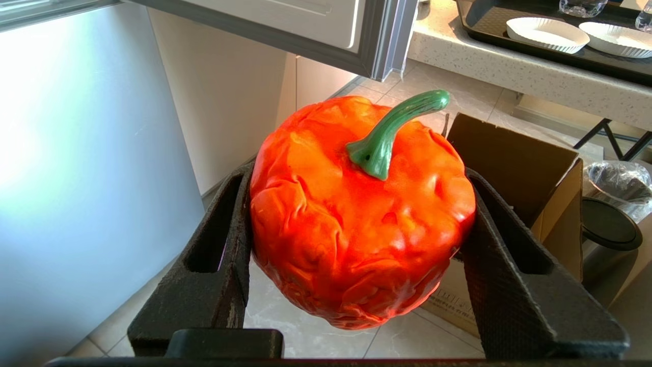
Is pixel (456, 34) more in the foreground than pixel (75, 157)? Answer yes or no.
Yes
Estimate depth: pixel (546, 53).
42 cm
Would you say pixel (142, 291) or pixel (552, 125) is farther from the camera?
Pixel (552, 125)
